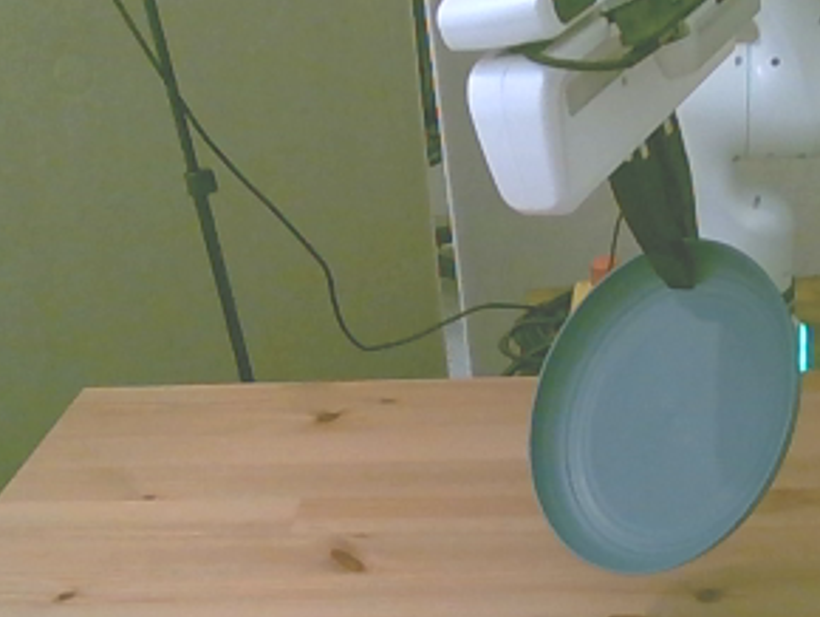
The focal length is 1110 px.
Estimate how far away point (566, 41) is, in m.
0.511
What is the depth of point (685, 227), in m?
0.641
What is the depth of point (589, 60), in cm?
54.5
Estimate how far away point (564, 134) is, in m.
0.532
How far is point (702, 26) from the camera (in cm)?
61.5
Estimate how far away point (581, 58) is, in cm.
53.9
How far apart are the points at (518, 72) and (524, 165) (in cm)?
4.3
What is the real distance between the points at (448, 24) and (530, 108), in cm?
5.6
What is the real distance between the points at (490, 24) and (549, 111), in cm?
4.7
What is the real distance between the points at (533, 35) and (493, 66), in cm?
2.6
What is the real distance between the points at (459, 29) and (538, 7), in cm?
4.5
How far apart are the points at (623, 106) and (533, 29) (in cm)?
8.8
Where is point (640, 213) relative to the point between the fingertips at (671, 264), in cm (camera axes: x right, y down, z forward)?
-2.0, -2.3, -3.3
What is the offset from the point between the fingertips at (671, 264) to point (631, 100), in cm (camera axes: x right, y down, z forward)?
-2.8, -7.0, -8.3
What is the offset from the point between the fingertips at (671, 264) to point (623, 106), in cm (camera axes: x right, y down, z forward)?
-3.2, -6.5, -8.8
